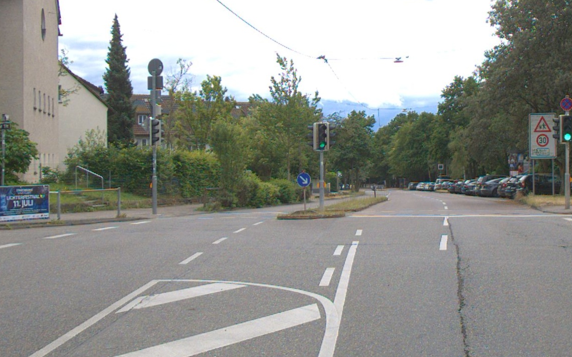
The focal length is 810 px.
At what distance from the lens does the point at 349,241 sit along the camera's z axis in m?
14.8

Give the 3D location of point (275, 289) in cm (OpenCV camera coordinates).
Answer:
(-12, 123, 946)

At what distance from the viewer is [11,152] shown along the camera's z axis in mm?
24634

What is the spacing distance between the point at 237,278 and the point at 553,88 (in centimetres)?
2722

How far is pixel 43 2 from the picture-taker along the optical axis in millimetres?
40156

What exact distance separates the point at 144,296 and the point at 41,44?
107ft

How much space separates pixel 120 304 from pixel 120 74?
240ft

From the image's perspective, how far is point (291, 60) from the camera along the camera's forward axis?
49.1 metres

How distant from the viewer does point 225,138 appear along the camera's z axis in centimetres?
3516

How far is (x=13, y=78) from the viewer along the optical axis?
35.1m

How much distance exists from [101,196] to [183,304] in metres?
23.4

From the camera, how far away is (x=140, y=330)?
7436 mm

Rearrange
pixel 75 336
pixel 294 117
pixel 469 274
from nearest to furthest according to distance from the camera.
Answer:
pixel 75 336, pixel 469 274, pixel 294 117

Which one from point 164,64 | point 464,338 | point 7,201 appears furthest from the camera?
point 164,64

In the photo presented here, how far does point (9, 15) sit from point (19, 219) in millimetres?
15413

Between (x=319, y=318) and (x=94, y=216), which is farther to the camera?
(x=94, y=216)

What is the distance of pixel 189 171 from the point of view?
132ft

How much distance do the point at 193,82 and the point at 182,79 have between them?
1098mm

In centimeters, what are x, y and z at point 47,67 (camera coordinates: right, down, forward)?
(-1191, -533, 4151)

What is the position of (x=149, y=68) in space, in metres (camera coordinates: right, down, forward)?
(-4.78, -3.69, 28.83)

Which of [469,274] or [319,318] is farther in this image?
[469,274]

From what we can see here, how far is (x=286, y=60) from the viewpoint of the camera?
4902 centimetres

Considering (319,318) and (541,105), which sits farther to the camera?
(541,105)
